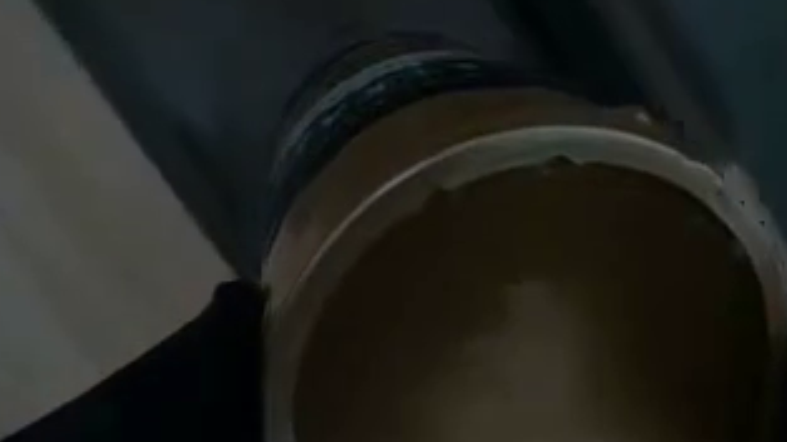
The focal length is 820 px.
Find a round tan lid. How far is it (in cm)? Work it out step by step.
Location: (534, 357)
Opposite edges: (296, 419), (764, 341)
Span in pixels = sqrt((764 - 296)**2 + (419 - 341)**2) = 474 px
Physical span ~ 5.4 cm
Distance from the camera = focal length * physical span / span in pixels = 820 * 5.4 / 474 = 9.3 cm
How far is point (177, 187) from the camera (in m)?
0.269
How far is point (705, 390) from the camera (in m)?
0.094
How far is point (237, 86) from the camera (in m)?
0.272
